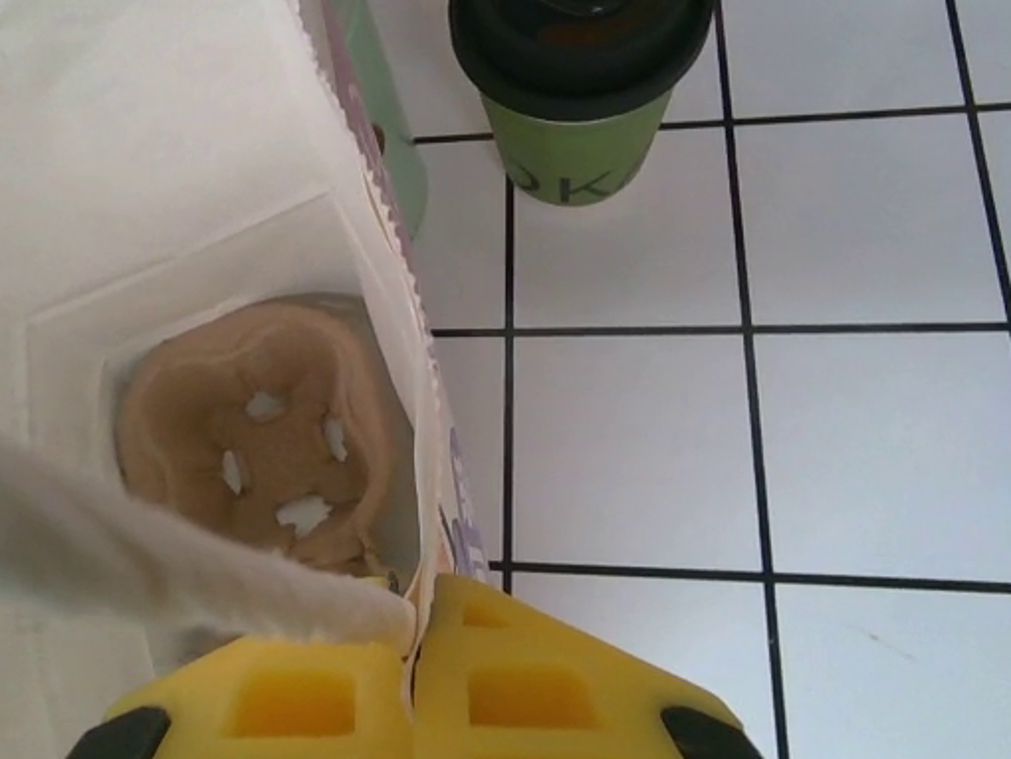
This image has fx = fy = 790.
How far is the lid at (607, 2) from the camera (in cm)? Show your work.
Real size ≈ 8.5 cm
Endpoints: (452, 2), (712, 2)
Size in pixels = 712 − 452 = 260 px
Distance from the camera = focal length × real size ÷ size in pixels = 790 × 8.5 ÷ 260 = 25.8 cm
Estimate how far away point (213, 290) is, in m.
0.291
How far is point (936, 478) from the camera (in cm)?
29.7
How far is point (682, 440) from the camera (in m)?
0.320
